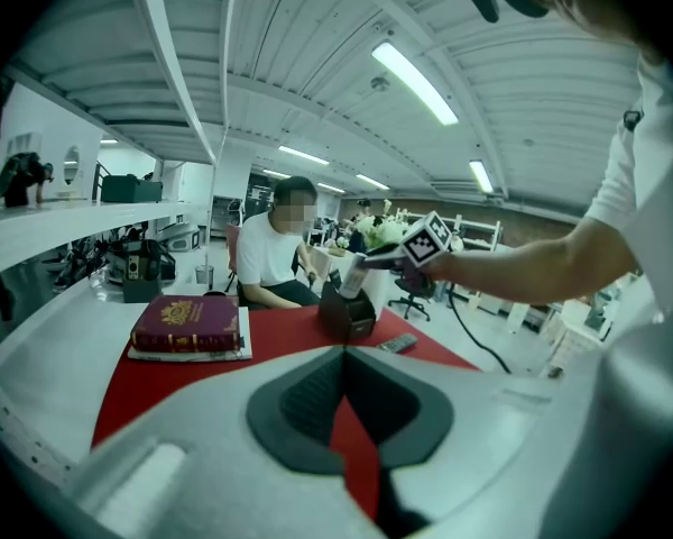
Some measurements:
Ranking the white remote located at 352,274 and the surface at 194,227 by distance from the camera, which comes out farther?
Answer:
The surface at 194,227.
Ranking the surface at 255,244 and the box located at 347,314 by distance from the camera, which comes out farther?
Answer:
The surface at 255,244.
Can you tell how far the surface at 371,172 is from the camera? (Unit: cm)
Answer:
451 cm.
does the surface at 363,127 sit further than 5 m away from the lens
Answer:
No.
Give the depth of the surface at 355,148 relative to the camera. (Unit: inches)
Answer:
130 in.
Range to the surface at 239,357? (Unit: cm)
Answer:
30 cm.
